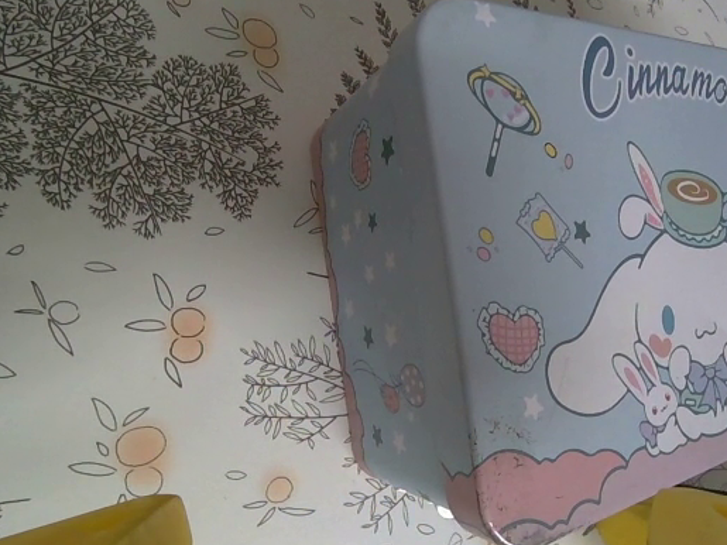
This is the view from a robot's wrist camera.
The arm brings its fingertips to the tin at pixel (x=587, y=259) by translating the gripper 4.3 cm right, 2.4 cm up and 6.2 cm forward.
